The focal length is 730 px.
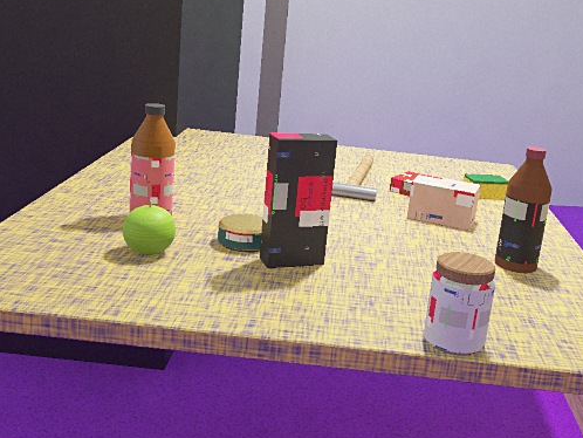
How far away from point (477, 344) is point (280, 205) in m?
0.340

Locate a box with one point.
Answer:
(297,199)

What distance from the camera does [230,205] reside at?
4.349 feet

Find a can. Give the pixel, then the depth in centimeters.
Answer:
(240, 232), 110.3 centimeters

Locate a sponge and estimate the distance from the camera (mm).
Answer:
(489, 185), 1505 mm

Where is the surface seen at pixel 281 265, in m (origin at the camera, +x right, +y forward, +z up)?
(-0.014, 1.067, -0.067)

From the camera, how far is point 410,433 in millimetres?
1803

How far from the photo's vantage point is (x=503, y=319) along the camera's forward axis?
0.961 metres

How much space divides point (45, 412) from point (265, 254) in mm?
983

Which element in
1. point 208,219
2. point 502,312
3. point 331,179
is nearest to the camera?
point 502,312

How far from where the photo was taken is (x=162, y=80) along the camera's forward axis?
69.27 inches

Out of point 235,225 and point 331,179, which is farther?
point 235,225

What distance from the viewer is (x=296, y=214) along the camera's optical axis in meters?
1.049

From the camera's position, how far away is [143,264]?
1.042 m

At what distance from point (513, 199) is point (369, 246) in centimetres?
24.1

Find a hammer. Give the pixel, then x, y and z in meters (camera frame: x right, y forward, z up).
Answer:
[354,183], at (0.125, 1.453, 0.071)

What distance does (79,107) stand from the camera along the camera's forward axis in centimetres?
180.0

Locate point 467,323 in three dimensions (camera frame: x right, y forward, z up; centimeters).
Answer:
(20.3, 83.8, -12.1)

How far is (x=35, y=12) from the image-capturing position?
1.740m

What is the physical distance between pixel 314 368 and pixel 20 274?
1217mm

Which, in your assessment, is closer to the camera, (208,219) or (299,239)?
(299,239)
